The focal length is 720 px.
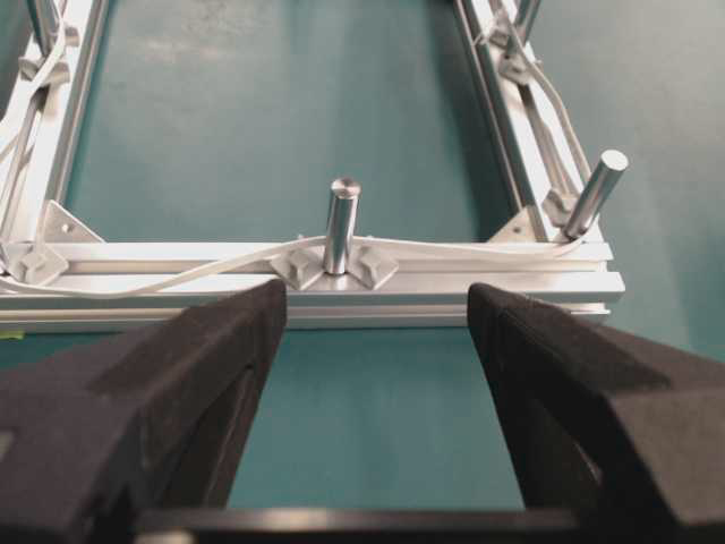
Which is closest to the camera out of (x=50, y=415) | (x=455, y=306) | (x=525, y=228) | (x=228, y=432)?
(x=50, y=415)

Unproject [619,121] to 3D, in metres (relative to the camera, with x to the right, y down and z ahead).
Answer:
(0.177, -0.096, 0.473)

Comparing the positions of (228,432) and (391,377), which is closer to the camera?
(228,432)

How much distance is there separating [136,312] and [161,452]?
23.9cm

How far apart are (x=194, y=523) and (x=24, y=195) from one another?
304 mm

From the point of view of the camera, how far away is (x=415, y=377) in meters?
0.337

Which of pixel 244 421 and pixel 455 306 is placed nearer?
pixel 244 421

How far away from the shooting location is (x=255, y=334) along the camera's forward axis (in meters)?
0.140

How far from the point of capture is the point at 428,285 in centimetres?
33.6

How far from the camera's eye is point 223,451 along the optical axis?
0.424 ft

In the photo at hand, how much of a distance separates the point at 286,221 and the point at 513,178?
0.132 meters

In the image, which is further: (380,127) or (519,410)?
(380,127)

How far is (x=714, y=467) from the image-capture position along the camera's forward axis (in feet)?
0.273

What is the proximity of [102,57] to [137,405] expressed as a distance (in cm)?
41.7

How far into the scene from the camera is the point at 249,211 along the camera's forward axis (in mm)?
390

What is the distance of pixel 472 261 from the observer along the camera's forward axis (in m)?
0.346

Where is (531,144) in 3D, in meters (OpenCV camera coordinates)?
(0.103, -0.070, 0.408)

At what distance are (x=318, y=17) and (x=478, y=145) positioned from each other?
0.519 ft

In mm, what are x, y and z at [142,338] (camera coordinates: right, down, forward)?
(-32, 11, 110)

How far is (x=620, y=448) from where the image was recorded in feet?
0.290

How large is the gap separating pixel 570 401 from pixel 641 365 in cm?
1.1

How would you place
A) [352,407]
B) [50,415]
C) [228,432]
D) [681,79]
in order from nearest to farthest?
[50,415], [228,432], [352,407], [681,79]

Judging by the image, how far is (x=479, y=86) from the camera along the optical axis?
467 mm
